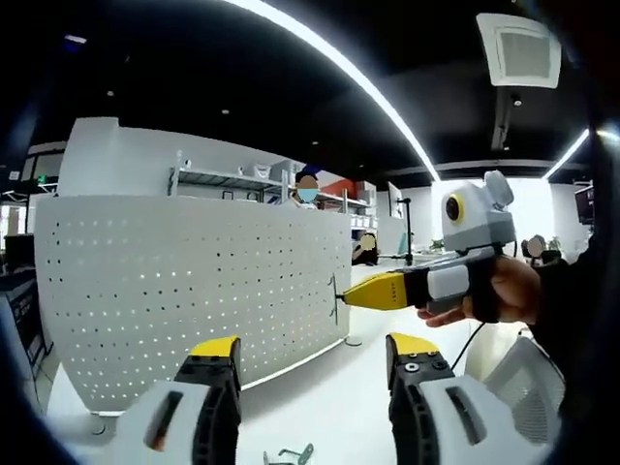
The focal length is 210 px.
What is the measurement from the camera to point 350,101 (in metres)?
2.223

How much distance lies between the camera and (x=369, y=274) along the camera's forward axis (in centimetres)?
161.0

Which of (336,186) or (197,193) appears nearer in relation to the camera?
(197,193)

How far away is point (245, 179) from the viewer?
2.477 m

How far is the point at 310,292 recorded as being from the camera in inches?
18.04

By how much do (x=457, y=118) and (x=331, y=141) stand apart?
2.282m

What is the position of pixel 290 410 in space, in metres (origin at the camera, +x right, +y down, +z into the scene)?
(-0.039, 0.305, 0.276)

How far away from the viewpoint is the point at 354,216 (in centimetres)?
396.4

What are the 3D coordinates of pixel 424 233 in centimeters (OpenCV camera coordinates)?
(285.9, -18.6, 463.5)

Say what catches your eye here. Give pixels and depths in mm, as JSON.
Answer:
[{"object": "perforated white panel", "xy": [194, 291], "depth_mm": 277}]

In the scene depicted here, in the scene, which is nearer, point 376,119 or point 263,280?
point 263,280

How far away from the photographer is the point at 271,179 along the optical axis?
2.971m

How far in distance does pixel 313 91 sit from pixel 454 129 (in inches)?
101.15

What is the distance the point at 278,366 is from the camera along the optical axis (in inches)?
15.27

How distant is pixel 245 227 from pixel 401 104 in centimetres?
299.1

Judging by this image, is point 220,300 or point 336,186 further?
point 336,186

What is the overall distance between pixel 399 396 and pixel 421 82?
9.543ft

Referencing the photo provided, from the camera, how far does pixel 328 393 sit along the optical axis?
324mm
